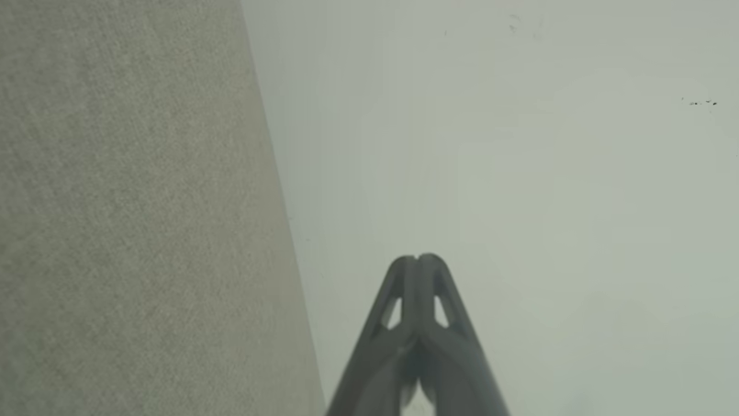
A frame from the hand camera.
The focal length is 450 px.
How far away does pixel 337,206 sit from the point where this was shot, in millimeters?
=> roughly 671 mm
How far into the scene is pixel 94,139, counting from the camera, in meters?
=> roughly 0.200 m
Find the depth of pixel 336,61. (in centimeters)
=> roughly 56.7 cm
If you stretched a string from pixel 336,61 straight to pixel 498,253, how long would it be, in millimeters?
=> roughly 365 mm
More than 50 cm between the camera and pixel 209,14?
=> no
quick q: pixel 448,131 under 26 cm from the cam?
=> no
